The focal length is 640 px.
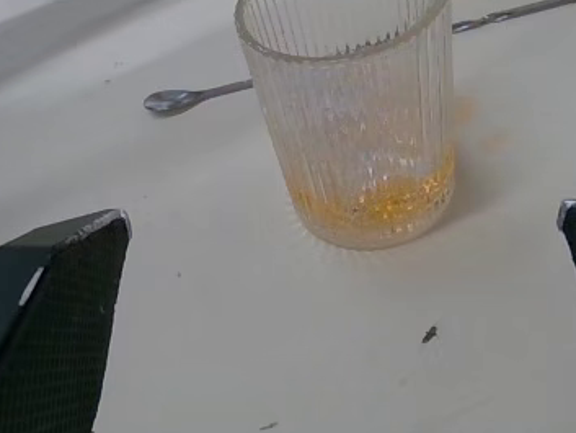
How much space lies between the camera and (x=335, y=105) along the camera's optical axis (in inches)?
7.66

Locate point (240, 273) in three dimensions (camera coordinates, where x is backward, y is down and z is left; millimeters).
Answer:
(-252, 22, 18)

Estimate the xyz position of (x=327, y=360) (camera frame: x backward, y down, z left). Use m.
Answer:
(-0.223, 0.049, -0.013)

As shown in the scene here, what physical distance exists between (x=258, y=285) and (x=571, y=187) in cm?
12.6

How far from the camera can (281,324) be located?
0.770 feet

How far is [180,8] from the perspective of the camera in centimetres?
37.5

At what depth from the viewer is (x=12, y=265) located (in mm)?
74

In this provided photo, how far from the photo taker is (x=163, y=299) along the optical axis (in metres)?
0.249

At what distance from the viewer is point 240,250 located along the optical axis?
258mm

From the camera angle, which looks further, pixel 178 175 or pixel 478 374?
pixel 178 175

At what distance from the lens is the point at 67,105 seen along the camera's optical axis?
336mm

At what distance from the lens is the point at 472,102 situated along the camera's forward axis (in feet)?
0.935

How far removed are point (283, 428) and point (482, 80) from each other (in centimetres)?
17.9

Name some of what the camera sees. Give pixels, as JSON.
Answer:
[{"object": "glass", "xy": [358, 98]}]

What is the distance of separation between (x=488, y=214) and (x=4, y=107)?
0.847 feet

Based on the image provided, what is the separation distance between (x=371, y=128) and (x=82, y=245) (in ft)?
0.434

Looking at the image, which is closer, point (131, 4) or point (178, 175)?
point (178, 175)

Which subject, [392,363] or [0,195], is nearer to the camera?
[392,363]
